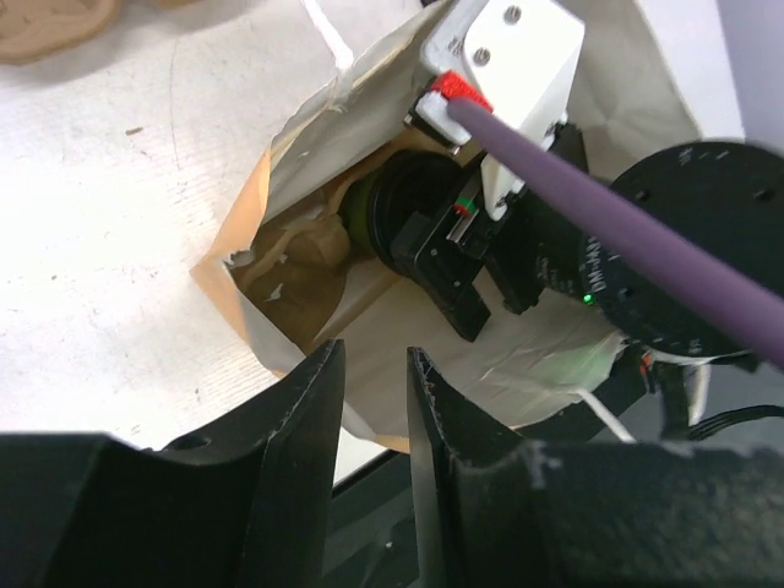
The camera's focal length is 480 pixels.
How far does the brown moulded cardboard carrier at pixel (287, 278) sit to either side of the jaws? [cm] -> left: 7.9 cm
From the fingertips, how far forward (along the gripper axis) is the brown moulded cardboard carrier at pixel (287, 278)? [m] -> ~0.174 m
